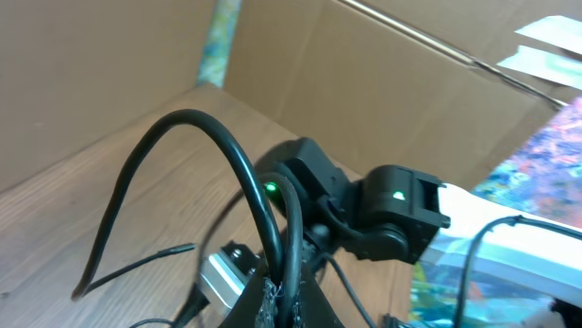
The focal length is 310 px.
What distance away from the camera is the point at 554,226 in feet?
0.872

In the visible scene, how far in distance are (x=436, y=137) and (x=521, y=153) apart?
0.223 metres

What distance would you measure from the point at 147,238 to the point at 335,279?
1.323 ft

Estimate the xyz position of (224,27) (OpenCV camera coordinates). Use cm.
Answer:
(-19.0, -38.9, 87.5)

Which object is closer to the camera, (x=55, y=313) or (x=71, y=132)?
(x=55, y=313)

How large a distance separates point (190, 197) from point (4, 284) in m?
0.326

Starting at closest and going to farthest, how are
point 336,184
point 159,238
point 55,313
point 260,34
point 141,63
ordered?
point 336,184 < point 55,313 < point 159,238 < point 141,63 < point 260,34

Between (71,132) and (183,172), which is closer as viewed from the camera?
(71,132)

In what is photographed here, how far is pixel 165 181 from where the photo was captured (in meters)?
0.685

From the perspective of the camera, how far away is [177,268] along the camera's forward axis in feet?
1.845

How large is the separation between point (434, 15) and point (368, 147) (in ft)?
1.236

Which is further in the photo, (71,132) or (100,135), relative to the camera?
(100,135)

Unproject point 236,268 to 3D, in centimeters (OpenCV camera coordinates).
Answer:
(-4.2, 7.9, 23.1)

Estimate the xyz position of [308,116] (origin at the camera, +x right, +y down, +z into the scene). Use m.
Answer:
(0.054, -0.143, 0.936)

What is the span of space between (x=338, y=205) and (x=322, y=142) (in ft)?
2.267

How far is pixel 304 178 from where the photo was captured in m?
0.282

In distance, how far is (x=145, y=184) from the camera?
2.160 feet

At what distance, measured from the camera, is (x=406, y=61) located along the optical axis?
760 mm

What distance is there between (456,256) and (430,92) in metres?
0.609

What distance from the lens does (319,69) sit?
2.784ft

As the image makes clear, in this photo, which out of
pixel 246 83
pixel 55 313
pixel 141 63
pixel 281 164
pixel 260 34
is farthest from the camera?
pixel 246 83

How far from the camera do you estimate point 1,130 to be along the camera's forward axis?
1.582 ft

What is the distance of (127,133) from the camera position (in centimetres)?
73.7
